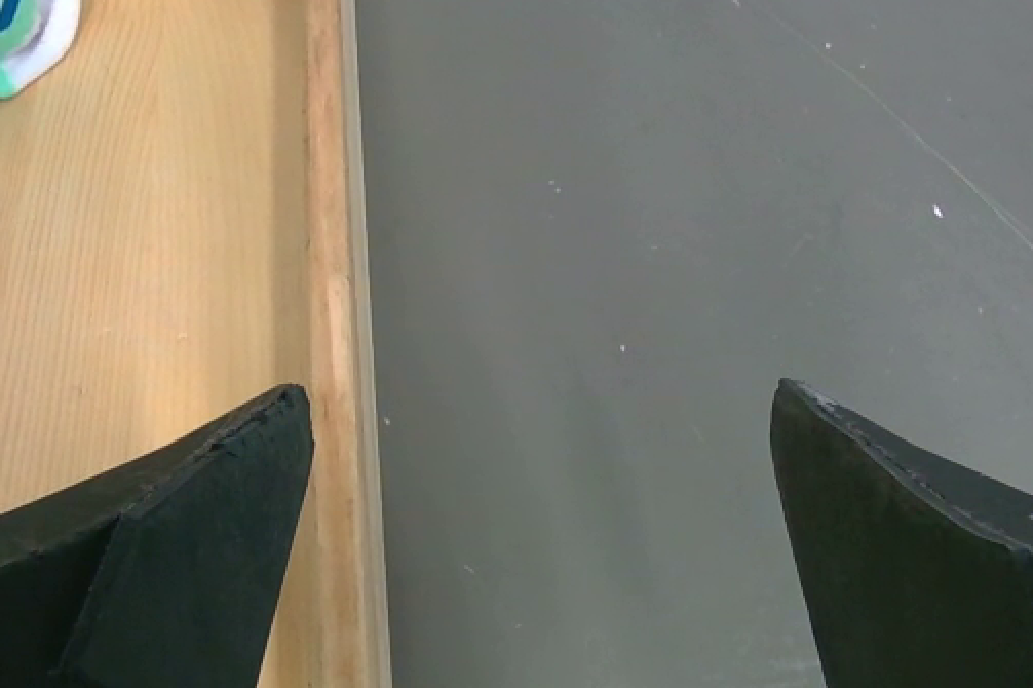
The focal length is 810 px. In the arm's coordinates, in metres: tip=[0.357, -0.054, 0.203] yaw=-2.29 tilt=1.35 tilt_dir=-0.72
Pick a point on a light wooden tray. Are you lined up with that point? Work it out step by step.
Light wooden tray: at (113, 251)
Where the gripper would land if lowered vertically: (537, 565)
Offset right in the image ≈ -0.193 m
Offset up in the image ≈ 0.134 m
Image right, in the arm's axes = (cos(yaw), sin(yaw)) = (cos(-2.29), sin(-2.29)) = (-0.659, -0.752)
Image up, in the arm's axes = (-sin(yaw), cos(yaw)) = (0.752, -0.659)
Move = offset right · image right + offset up · image up = -0.193 · (-0.659, -0.752) + 0.134 · (0.752, -0.659) = (0.228, 0.057) m
Goal = tip + move = (0.357, -0.054) + (0.228, 0.057) = (0.585, 0.003) m
Length of the move = √(0.228² + 0.057²) = 0.235 m
Lined up (within 0.02 m)? 0.235 ≥ 0.02, so no
